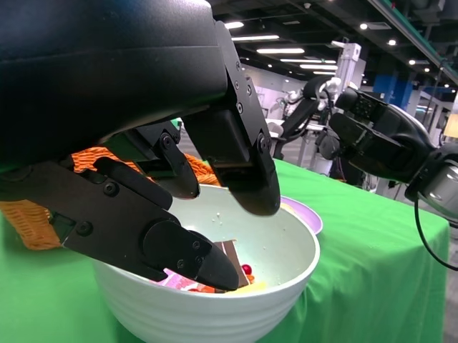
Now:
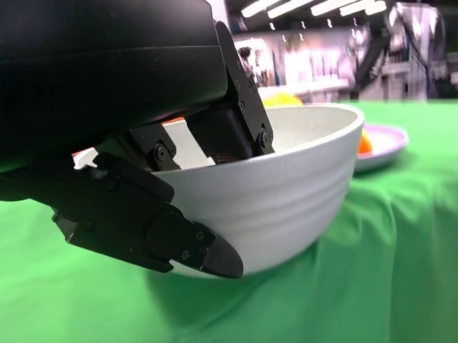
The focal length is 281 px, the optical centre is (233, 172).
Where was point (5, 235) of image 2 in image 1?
out of view
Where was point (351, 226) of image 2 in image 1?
hidden
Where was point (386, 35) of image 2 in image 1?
[314, 100]
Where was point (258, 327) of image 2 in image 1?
out of view
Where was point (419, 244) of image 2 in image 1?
[318, 320]
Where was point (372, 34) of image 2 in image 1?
[304, 95]
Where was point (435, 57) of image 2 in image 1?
hidden
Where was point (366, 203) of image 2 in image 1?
hidden
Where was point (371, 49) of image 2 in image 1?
[300, 108]
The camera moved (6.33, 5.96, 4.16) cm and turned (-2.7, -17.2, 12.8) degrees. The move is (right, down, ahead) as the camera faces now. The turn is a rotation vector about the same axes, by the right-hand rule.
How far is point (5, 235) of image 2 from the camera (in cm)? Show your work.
Same point in image 1: out of view, so can't triangulate
Depth by eye ~ 30.2 cm
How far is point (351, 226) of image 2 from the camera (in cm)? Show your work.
Same point in image 1: hidden, so can't triangulate
Depth by eye ~ 22.4 cm
